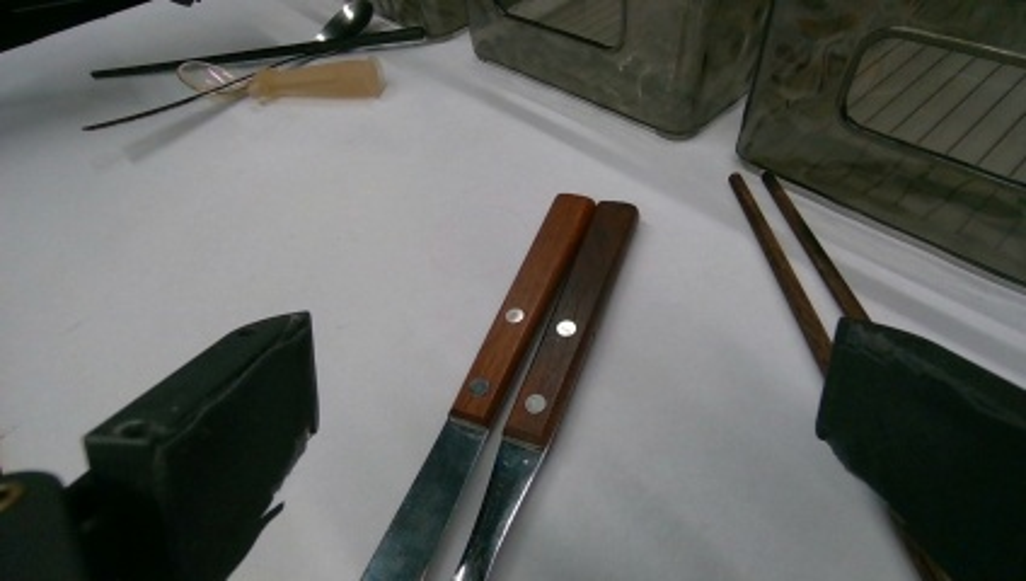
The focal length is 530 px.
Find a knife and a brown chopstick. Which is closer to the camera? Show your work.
Knife: pixel (407, 545), depth ≈ 12.9 cm
Brown chopstick: pixel (816, 340), depth ≈ 15.4 cm
Compare the depths: 12.9 < 15.4
Closer to the camera: knife
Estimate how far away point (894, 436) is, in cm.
7.1
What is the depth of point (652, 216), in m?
0.200
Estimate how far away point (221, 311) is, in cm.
20.0
